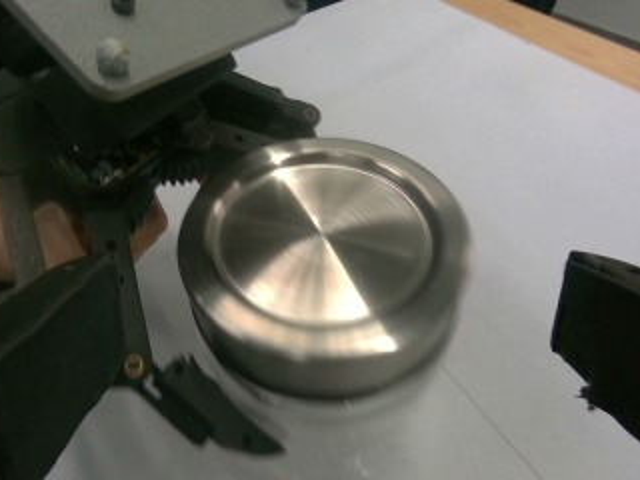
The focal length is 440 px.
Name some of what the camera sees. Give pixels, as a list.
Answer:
- lid (325,263)

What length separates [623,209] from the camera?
29.6 cm

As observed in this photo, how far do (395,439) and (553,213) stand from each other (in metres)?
0.186

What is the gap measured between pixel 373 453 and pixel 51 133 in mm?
191

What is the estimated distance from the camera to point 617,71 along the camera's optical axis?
16.94 inches

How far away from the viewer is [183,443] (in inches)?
8.34

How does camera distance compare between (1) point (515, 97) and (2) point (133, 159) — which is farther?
(1) point (515, 97)

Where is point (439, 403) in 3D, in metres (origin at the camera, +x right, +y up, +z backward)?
(0.059, -0.082, -0.220)

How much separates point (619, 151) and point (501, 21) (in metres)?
0.254

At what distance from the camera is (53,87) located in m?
0.129

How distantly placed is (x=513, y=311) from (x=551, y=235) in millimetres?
68

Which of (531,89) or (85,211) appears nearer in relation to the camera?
(85,211)

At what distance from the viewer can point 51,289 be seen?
70 mm

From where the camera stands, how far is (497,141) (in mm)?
344

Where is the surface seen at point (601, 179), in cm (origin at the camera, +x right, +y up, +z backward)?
(19.7, 4.3, -31.5)

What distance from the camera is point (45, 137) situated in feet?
0.456

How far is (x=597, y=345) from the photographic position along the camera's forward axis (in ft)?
0.277
